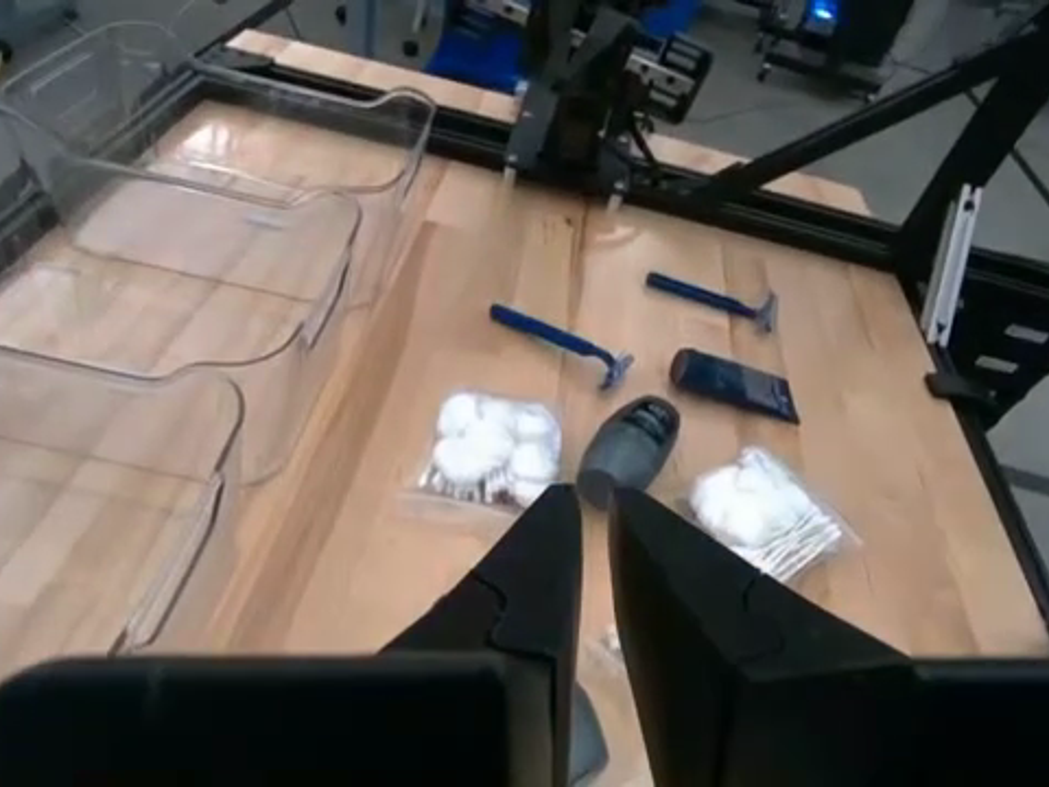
Can you tell how far the white packet at (494, 455) is from the camera?
[a] 7.6 inches
[b] 3.5 inches
[c] 16.6 inches
[d] 1.6 inches
c
open gripper how much for the white packet at (494, 455)?
[a] 4.8 inches
[b] 3.0 inches
b
